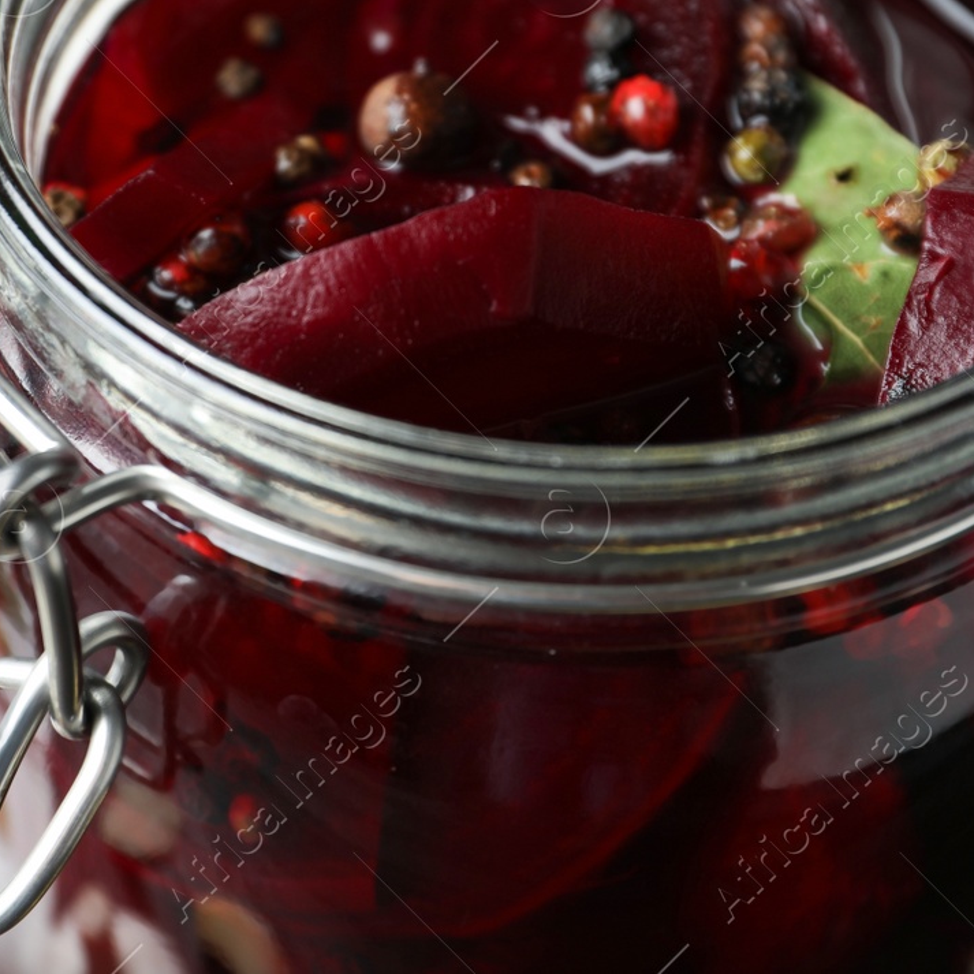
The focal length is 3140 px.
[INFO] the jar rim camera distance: 20.1cm
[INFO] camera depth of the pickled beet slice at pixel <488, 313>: 21.5cm
